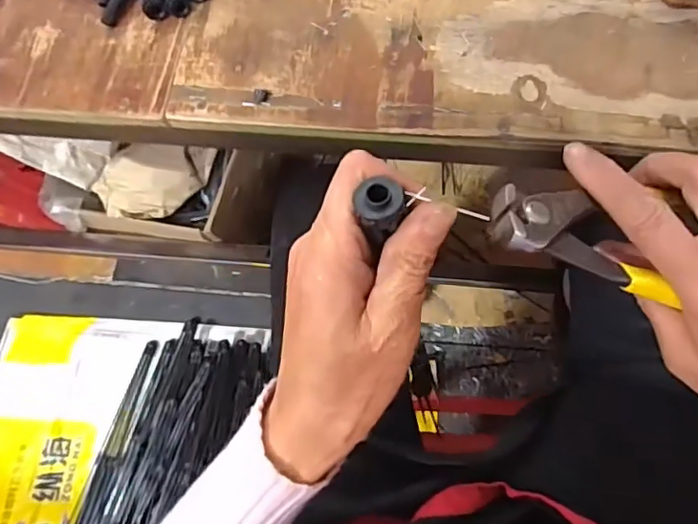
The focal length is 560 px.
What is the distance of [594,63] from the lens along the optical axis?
1.298ft

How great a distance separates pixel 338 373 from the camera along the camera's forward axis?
23.3cm

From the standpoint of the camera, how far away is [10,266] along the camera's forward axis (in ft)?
4.102

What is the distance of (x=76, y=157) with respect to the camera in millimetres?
800

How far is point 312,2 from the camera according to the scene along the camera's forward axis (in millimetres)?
447

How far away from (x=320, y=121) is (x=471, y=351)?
751 mm

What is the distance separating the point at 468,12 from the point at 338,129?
14.2cm

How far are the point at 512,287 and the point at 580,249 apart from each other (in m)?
0.853

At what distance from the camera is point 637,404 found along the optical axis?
1.524 ft

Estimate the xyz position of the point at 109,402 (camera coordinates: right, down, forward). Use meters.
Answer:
(-0.438, 0.259, 1.167)

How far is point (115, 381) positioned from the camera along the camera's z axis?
1.172 metres

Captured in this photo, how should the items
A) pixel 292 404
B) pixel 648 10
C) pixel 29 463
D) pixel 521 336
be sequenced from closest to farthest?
pixel 292 404 → pixel 648 10 → pixel 521 336 → pixel 29 463

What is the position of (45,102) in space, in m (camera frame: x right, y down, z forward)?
(-0.230, -0.125, 0.465)

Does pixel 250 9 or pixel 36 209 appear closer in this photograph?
pixel 250 9

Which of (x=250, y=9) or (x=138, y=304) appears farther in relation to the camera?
(x=138, y=304)

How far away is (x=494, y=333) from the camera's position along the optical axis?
1.064 m

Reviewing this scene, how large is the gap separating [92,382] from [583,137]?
3.518 feet

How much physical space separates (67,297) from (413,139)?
1.068 metres

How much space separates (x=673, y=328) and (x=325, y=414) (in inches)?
5.93

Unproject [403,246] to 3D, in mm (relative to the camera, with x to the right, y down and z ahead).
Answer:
(23, -7, 222)

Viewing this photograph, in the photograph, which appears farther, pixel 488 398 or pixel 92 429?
pixel 92 429

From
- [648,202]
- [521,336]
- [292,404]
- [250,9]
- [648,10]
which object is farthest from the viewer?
[521,336]

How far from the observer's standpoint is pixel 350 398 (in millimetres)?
238
